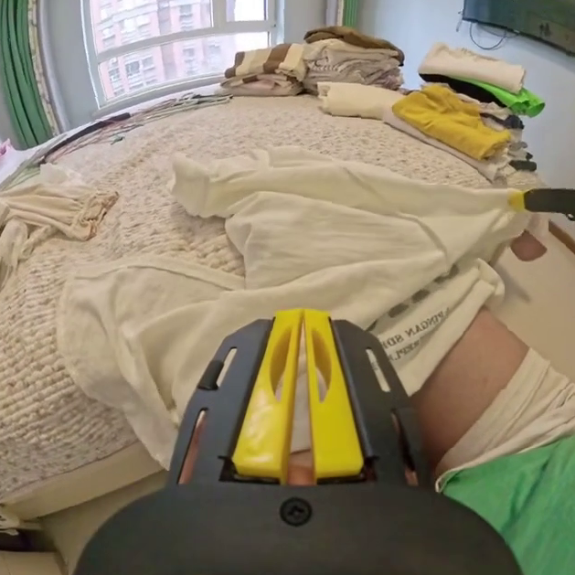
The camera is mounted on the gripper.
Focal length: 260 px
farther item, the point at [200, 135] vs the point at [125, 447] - The point at [200, 135]
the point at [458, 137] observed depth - 48.3 cm
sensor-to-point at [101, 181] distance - 45.0 cm
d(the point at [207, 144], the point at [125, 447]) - 61.8 cm
